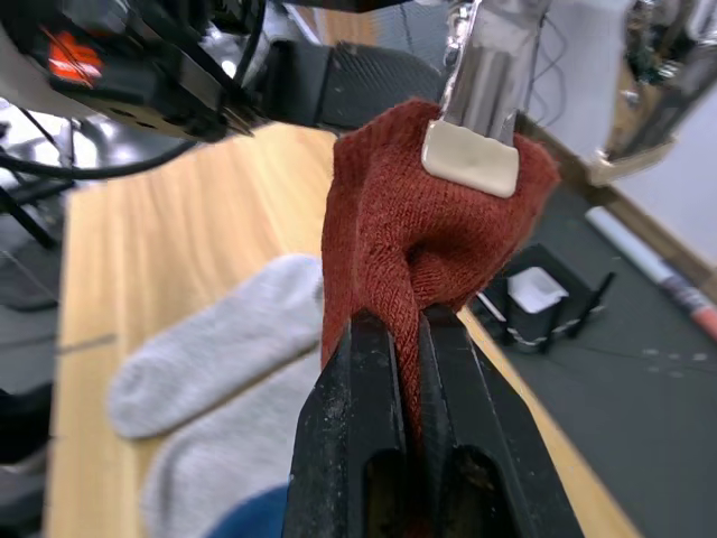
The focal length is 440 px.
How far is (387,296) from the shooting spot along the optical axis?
0.085m

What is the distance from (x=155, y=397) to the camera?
0.283 meters

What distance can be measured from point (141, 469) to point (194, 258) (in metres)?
0.177

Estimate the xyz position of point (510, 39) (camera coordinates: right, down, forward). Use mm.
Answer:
(35, -52, 100)

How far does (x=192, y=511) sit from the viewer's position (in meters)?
0.232

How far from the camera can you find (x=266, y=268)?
0.351 m

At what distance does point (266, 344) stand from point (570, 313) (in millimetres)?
794

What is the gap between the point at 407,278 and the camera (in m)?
0.088

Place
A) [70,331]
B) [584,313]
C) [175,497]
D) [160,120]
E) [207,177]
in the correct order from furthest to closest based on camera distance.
[584,313], [207,177], [70,331], [175,497], [160,120]

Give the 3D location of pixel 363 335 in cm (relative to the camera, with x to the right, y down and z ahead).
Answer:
(0.1, 1.2, 7.6)

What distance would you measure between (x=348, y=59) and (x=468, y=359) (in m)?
0.126

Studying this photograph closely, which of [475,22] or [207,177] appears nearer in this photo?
[475,22]

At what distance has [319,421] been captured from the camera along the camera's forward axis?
63 mm

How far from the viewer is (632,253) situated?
1.033 meters

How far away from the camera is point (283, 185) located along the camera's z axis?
0.431m

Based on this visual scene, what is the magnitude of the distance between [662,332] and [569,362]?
8.70 inches

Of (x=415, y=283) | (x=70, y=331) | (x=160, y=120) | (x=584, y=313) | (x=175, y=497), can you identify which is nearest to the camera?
(x=415, y=283)

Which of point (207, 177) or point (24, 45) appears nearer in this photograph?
point (24, 45)

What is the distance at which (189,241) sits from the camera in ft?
1.298

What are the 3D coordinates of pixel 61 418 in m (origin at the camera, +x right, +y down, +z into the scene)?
(-0.199, 0.102, 0.289)

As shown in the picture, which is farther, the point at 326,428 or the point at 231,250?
the point at 231,250

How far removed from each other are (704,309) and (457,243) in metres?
1.088

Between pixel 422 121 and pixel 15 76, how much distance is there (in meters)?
0.115
